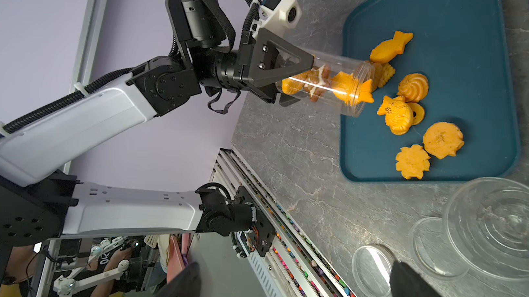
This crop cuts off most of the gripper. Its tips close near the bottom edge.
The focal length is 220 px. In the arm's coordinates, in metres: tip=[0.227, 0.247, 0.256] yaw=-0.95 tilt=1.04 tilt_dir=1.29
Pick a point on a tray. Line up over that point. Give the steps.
Tray: pixel (442, 4)
Going straight down, the gripper lands at: (449, 241)
Gap right in the image ~ 0.039 m, ignoring height (the point only appears left of the landing spot because of the viewpoint)
Gap up in the image ~ 0.298 m
Image right, in the arm's axes = (cos(yaw), sin(yaw)) = (cos(-0.95), sin(-0.95)) = (0.582, -0.813)
Image up, in the arm's axes = (-sin(yaw), cos(yaw)) = (0.813, 0.582)
Move = gap right * image right + gap up * image up = 0.039 * (0.582, -0.813) + 0.298 * (0.813, 0.582) = (0.265, 0.142) m
New position = tip + move = (0.227, 0.247) + (0.265, 0.142) = (0.492, 0.389) m
Length of the move = sqrt(0.265**2 + 0.142**2) = 0.301 m
Lined up already (within 0.02 m)? 0.301 >= 0.02, so no
